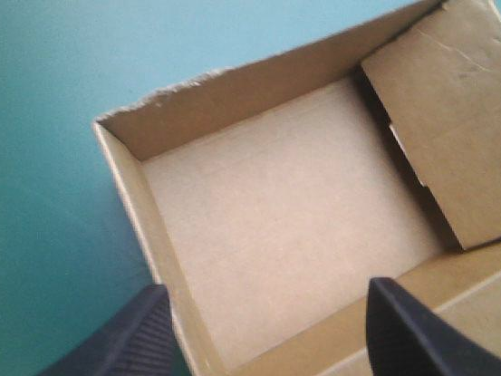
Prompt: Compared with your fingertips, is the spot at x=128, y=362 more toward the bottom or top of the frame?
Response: Bottom

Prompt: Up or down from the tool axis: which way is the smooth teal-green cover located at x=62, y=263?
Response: Down

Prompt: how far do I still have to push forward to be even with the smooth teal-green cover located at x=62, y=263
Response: 18.8 centimetres

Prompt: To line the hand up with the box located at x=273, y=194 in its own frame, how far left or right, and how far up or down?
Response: Right 0.8 centimetres; down 5.6 centimetres

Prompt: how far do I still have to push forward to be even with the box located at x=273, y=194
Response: 23.8 centimetres

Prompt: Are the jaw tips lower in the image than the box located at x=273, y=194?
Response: Yes

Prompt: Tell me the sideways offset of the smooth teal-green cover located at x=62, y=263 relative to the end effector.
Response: Left 14.6 centimetres

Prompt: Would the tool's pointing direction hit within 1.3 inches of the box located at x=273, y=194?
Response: No

